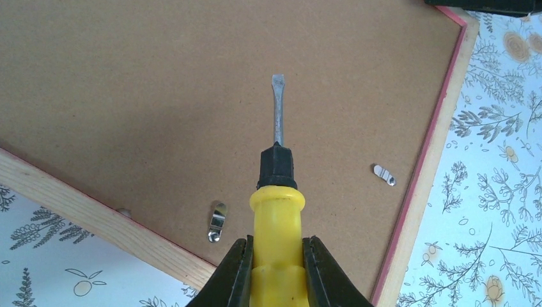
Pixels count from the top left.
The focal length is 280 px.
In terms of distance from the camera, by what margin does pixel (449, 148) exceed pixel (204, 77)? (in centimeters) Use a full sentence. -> Depth-wise, pixel (449, 148) exceeds pixel (204, 77) by 6.3cm.
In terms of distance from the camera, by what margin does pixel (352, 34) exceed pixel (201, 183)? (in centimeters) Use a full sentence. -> Depth-wise, pixel (352, 34) exceeds pixel (201, 183) by 6.5cm.
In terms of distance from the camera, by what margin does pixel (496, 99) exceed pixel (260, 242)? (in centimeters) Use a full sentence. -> Depth-wise, pixel (496, 99) exceeds pixel (260, 242) by 20.5cm.
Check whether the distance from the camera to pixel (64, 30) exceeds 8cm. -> Yes
